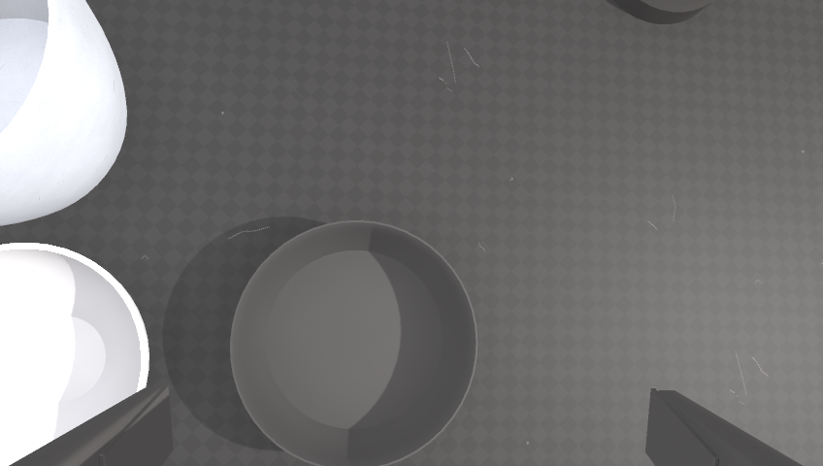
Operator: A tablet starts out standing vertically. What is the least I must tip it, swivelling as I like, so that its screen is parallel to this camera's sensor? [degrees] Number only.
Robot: 80
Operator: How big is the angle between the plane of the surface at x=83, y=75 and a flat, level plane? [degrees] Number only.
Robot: 88
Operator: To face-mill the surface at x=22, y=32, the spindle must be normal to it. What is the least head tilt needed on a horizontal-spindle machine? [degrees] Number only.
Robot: 90
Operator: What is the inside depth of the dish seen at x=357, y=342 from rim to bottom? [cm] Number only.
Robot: 4.0
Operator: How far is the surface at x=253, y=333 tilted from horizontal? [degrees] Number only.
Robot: 65
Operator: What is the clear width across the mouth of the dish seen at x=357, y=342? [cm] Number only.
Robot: 13.0
